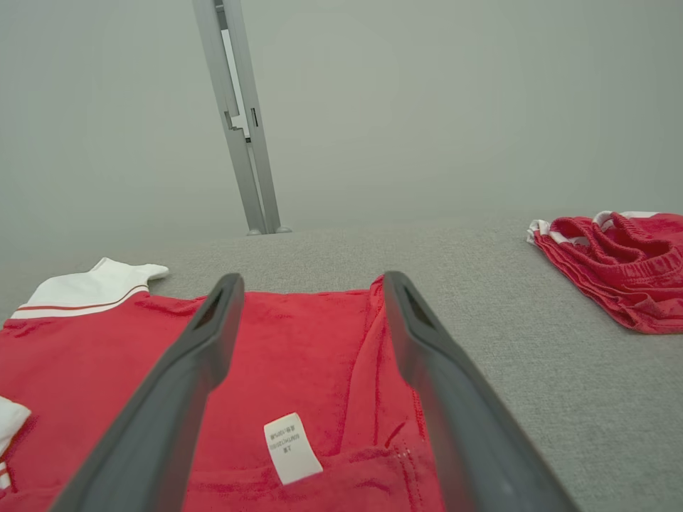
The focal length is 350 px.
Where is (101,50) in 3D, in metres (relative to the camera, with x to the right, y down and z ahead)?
(-0.461, -0.398, 0.613)

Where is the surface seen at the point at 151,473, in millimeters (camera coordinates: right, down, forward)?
(-31, 36, 53)

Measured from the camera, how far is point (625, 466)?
0.674ft

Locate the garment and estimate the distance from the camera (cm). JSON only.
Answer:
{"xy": [301, 355], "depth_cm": 27.4}

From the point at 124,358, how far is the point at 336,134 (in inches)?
22.40

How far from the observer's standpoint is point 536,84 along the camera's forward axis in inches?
26.57

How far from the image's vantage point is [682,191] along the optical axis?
2.569ft

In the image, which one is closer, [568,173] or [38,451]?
[38,451]

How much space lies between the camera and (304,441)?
0.609ft

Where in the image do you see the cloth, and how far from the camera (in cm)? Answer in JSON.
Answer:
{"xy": [649, 274], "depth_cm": 30.0}

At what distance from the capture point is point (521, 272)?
1.187 ft

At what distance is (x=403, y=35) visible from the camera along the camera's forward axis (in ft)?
2.06

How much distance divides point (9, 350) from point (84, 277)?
11.9cm

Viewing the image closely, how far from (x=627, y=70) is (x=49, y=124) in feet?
3.75

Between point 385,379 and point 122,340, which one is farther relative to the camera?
point 122,340

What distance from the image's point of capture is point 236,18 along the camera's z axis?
603mm

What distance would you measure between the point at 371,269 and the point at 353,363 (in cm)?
13.3

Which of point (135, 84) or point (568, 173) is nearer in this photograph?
point (135, 84)

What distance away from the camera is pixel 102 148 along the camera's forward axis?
70.4 centimetres
